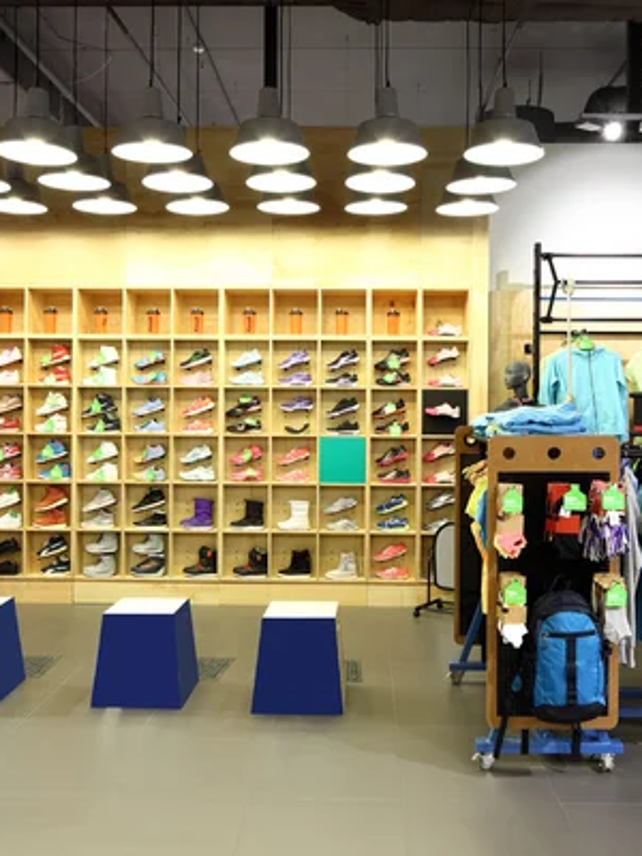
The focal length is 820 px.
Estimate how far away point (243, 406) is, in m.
6.816
